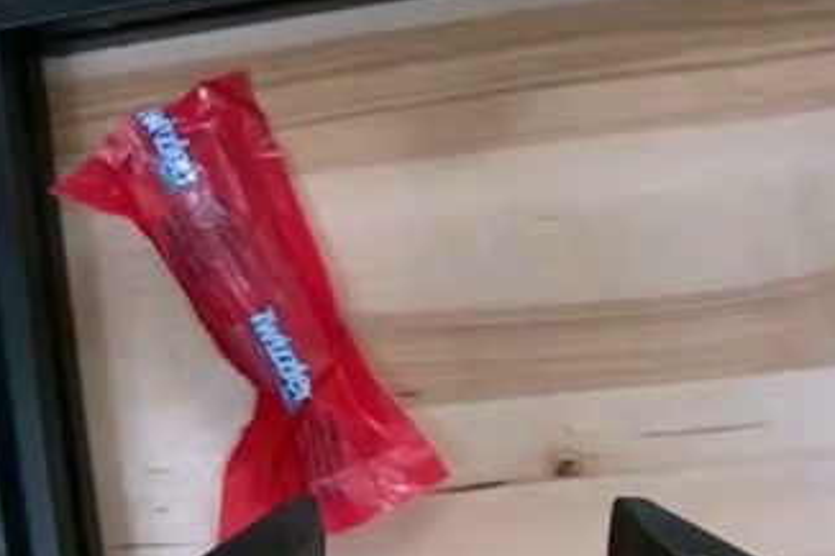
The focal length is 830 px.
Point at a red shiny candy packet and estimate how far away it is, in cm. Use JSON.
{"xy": [185, 172], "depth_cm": 18.1}
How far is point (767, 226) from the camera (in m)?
0.185
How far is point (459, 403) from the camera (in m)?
0.195
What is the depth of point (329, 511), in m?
0.183
